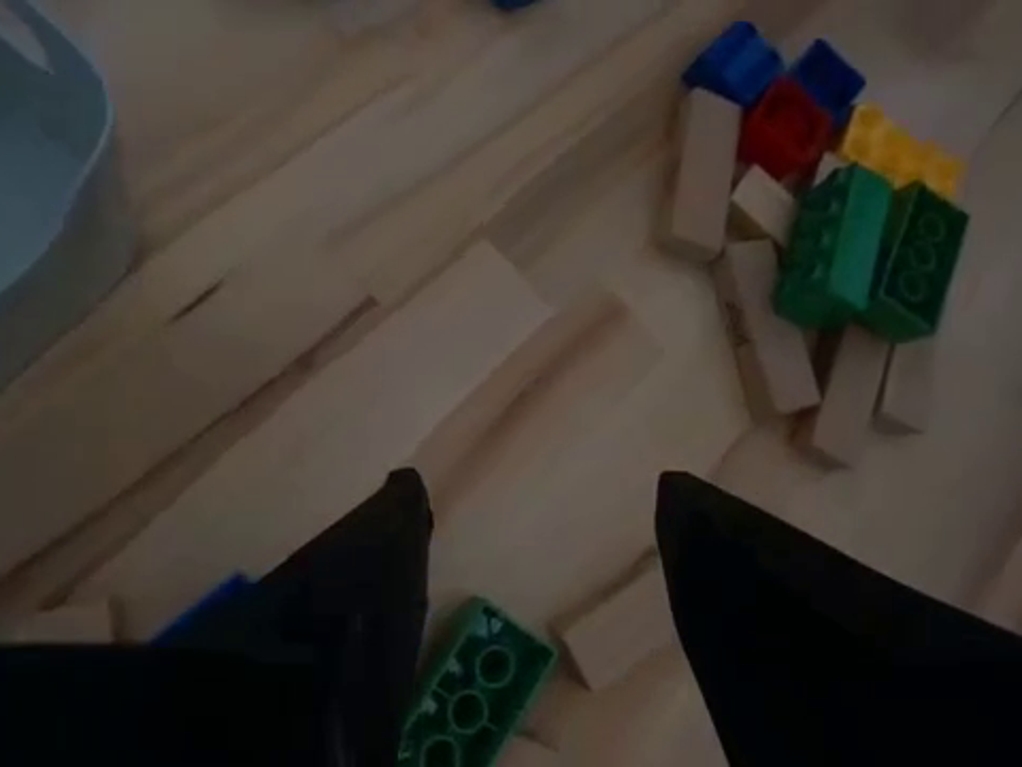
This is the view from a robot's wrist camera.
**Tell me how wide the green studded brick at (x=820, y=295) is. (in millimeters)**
33 mm

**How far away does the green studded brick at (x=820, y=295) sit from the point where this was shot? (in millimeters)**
270 mm

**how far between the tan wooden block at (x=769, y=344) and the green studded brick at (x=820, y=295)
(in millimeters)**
30 mm

